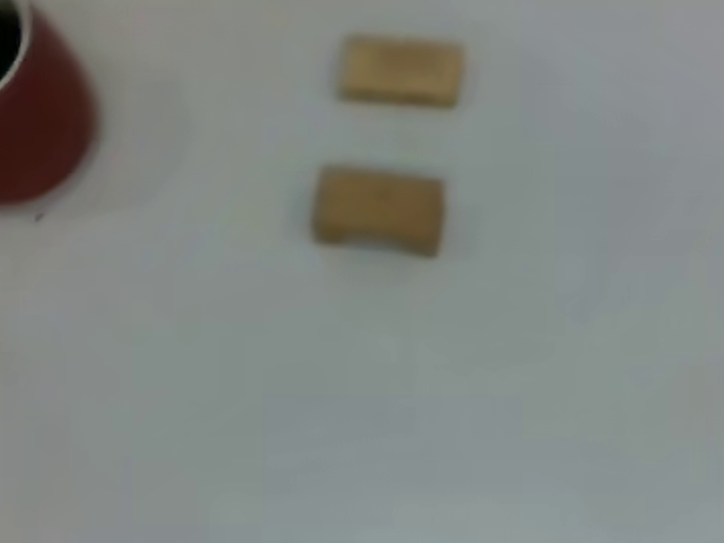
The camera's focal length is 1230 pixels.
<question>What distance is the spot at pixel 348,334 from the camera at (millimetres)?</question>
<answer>608 millimetres</answer>
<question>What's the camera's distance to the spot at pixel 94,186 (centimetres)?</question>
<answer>64.8 centimetres</answer>
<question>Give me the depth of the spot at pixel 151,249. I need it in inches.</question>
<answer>24.9 inches</answer>
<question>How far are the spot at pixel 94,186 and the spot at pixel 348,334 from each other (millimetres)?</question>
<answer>156 millimetres</answer>
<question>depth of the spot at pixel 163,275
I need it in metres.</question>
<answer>0.626 metres</answer>
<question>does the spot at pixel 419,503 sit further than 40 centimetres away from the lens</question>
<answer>yep</answer>
